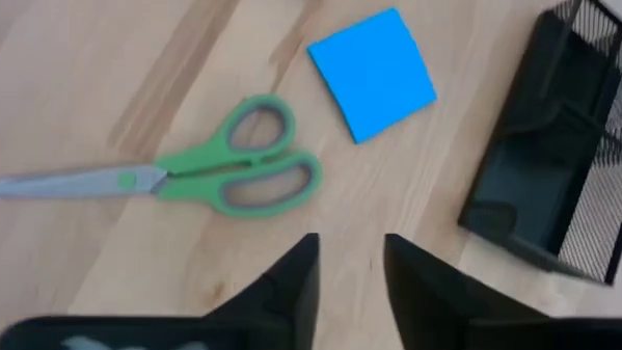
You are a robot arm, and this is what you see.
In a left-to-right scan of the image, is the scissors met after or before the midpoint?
Before.
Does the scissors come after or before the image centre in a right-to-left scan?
After.
